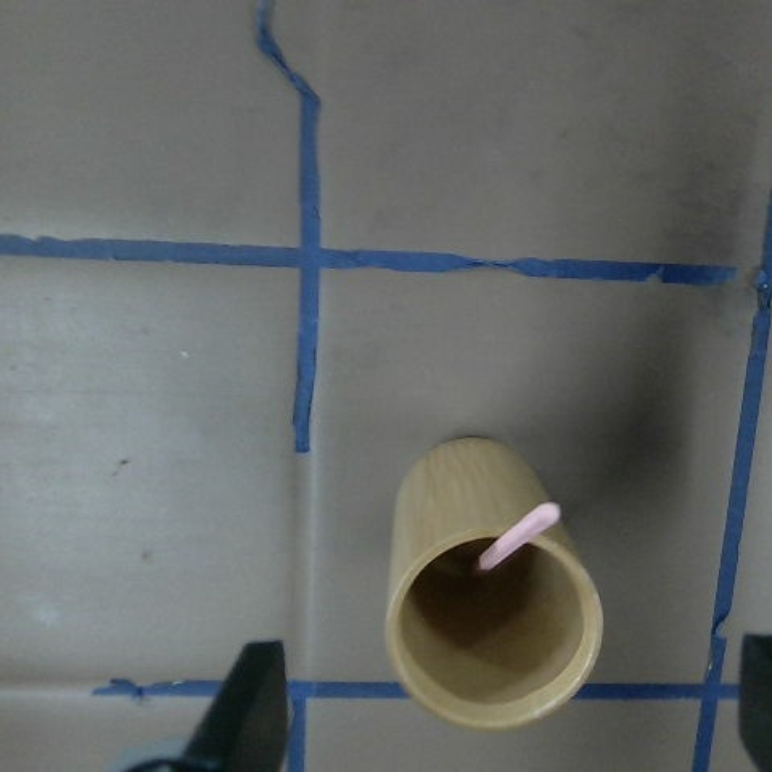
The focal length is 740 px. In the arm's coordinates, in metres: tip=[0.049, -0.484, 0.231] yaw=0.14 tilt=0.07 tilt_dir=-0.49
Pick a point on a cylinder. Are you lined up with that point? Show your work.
Cylinder: pixel (494, 647)
Where the gripper would land: (456, 445)
Gap right in the image ~ 0.014 m
Gap up in the image ~ -0.082 m
Image right, in the arm's axes = (cos(yaw), sin(yaw)) = (cos(0.14), sin(0.14)) = (0.990, 0.140)
Image up, in the arm's axes = (-sin(yaw), cos(yaw)) = (-0.140, 0.990)
Move = gap right * image right + gap up * image up = 0.014 * (0.990, 0.140) + (-0.082) * (-0.140, 0.990) = (0.025, -0.079) m
Target = tip + move = (0.049, -0.484) + (0.025, -0.079) = (0.074, -0.563) m
Length of the move = sqrt(0.025**2 + (-0.079)**2) = 0.083 m
Lined up (within 0.02 m)? 0.083 >= 0.02, so no
